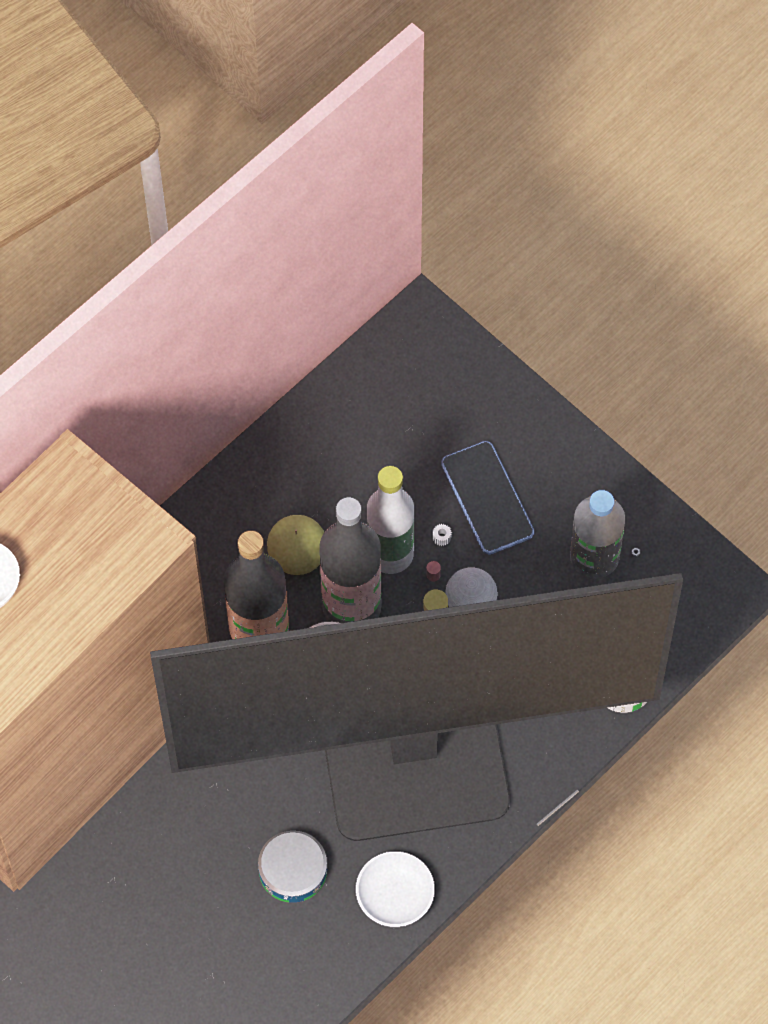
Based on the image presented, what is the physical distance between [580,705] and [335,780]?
335 millimetres

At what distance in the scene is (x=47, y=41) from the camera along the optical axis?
4.836 m

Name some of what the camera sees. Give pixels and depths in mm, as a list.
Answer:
- phone (487, 497): 4327 mm
- bowl (395, 889): 4109 mm

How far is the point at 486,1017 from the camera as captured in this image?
4696mm

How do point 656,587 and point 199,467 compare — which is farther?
point 199,467

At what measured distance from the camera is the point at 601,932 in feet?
15.575

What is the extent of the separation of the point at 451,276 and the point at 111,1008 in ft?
5.138

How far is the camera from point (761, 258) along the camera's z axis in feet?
17.075

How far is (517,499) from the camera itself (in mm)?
4325

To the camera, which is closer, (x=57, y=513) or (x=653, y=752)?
(x=57, y=513)

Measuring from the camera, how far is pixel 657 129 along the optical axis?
17.399 ft

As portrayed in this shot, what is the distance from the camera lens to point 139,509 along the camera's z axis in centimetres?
381.1

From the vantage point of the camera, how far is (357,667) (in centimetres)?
382.9

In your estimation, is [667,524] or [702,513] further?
[702,513]

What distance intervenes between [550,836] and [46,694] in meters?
1.268

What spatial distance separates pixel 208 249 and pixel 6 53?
1.032 m

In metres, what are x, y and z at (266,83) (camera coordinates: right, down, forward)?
(-0.185, -0.675, 5.216)

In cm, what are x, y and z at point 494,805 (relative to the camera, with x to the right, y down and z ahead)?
(13.8, 36.8, 414.8)
